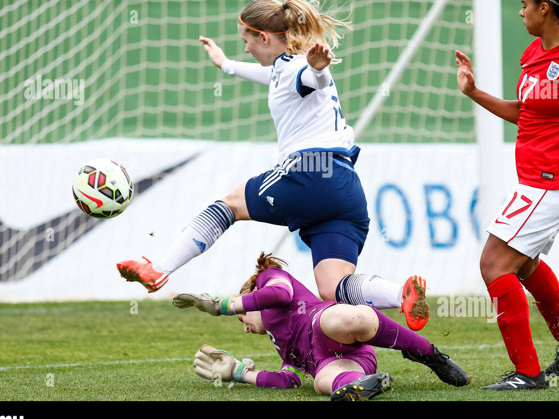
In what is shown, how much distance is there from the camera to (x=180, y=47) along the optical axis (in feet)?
59.8

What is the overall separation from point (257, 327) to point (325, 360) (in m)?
0.70

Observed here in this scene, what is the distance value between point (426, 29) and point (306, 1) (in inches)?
219

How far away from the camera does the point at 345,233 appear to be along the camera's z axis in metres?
8.04

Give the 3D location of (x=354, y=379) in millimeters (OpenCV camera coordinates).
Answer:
(306, 692, 6732)

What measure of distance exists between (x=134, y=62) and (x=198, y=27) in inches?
33.0

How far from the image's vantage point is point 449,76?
59.4ft

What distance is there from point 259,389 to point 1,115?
10452mm

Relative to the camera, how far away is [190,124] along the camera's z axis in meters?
17.9

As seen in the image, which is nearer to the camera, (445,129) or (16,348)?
(16,348)

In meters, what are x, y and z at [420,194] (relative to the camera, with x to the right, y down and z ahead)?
(1.41, -0.15, 16.58)

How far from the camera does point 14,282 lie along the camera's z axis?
1573 centimetres

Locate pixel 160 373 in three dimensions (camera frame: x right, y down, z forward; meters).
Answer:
(-0.63, 0.87, 8.78)

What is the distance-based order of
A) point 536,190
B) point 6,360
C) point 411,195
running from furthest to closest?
point 411,195, point 6,360, point 536,190

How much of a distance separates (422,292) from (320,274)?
34.0 inches

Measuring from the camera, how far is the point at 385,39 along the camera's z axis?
1856 centimetres

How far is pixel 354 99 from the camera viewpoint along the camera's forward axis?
61.3ft

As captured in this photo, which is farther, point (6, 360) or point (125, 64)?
point (125, 64)

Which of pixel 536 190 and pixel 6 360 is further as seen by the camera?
pixel 6 360

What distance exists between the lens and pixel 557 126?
736 cm

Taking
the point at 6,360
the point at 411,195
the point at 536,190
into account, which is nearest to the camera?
the point at 536,190

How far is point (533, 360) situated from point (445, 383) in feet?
1.82

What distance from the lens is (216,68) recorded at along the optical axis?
18.7 meters
